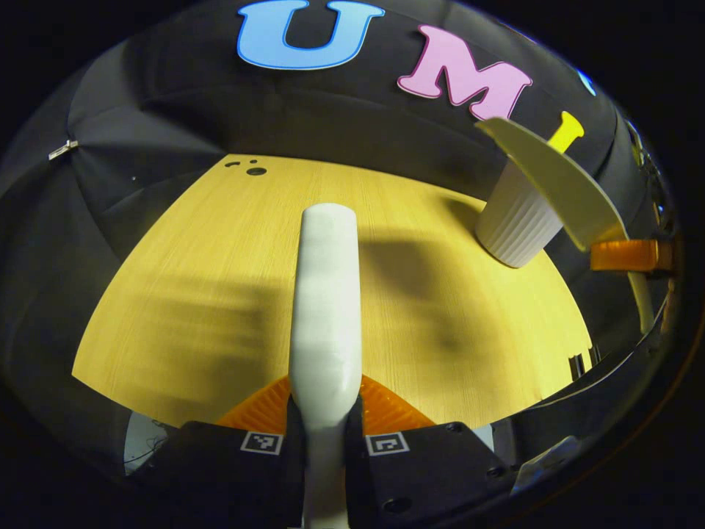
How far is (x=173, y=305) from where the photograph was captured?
0.829ft

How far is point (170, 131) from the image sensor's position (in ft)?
1.368

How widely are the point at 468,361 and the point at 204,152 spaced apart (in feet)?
2.952

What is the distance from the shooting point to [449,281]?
41.6 centimetres

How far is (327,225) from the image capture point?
144 mm

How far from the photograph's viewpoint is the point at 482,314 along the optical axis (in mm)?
373

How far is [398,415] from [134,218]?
80.4 cm

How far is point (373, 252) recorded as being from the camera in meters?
0.425

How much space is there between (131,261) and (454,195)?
90.4cm

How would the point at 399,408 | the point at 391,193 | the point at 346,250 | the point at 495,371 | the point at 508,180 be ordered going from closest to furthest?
the point at 399,408 < the point at 346,250 < the point at 495,371 < the point at 508,180 < the point at 391,193

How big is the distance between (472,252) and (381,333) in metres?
0.339

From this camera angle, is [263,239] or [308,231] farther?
[263,239]

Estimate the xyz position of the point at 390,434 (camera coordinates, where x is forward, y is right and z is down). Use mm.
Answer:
(69, 18, 75)

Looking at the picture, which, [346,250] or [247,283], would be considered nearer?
[346,250]

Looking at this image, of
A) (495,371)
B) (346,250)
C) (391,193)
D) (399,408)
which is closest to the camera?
(399,408)

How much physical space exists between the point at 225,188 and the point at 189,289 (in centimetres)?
32.8

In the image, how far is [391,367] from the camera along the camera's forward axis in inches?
10.87

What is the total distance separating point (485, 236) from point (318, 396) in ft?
1.882

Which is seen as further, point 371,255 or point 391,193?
point 391,193

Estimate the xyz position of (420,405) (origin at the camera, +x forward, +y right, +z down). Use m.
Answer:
(0.243, 0.094, 0.202)

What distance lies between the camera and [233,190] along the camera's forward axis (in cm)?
47.6

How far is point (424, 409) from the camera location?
23.8 centimetres

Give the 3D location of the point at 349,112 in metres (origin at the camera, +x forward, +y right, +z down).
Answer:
(0.496, 0.007, -0.452)
